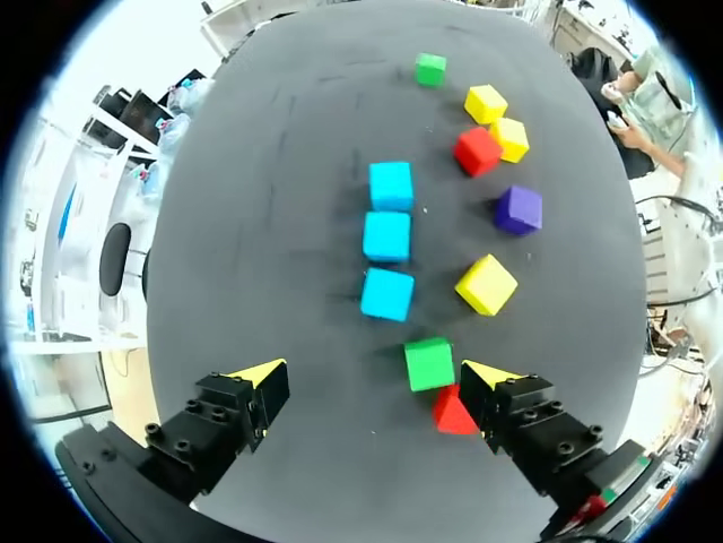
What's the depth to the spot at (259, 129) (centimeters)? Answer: Roughly 22.5 centimeters.
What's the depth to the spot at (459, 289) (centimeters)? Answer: Roughly 17.0 centimeters.
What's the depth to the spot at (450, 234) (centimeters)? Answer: Roughly 18.5 centimeters.
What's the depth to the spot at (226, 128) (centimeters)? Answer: Roughly 23.6 centimeters.
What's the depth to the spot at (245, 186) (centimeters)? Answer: Roughly 21.6 centimeters.
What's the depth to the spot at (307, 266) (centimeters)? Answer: Roughly 19.6 centimeters.
